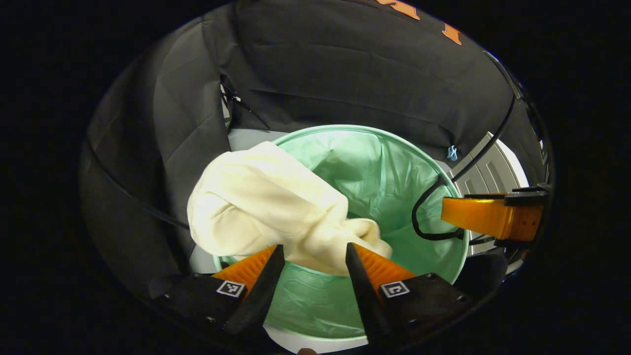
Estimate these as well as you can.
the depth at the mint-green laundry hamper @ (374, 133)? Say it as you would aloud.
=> Thirty centimetres
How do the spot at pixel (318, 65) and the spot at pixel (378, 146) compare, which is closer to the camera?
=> The spot at pixel (378, 146)
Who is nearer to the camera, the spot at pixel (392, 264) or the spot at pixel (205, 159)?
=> The spot at pixel (392, 264)
